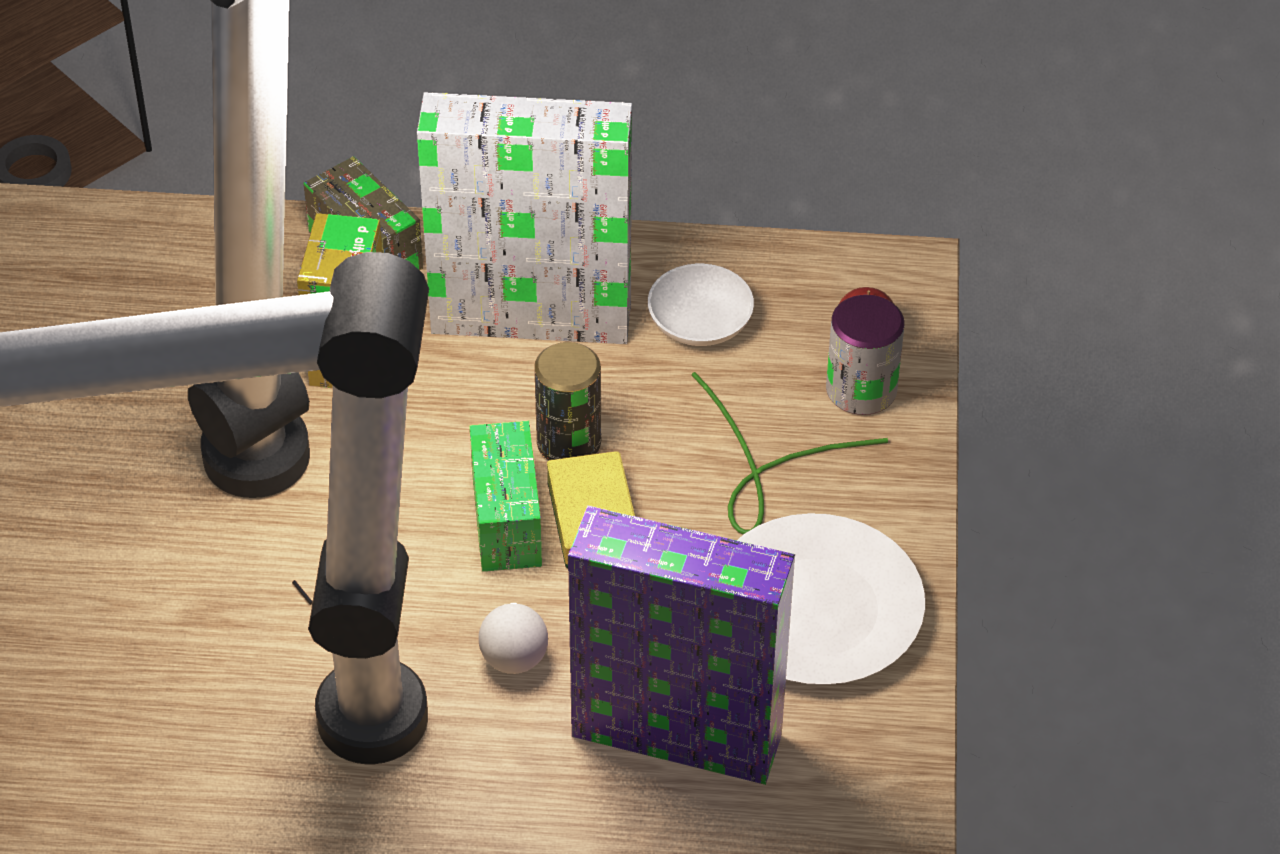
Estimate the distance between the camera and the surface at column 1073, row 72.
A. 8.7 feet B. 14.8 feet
B

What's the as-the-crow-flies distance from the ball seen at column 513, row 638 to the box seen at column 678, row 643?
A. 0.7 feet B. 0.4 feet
A

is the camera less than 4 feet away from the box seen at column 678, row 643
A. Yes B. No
B

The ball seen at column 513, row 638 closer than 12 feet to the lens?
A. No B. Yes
B

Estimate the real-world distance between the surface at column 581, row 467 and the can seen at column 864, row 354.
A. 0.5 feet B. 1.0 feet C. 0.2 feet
B

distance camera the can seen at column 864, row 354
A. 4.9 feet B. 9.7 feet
B

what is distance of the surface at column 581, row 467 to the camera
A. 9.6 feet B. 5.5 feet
A

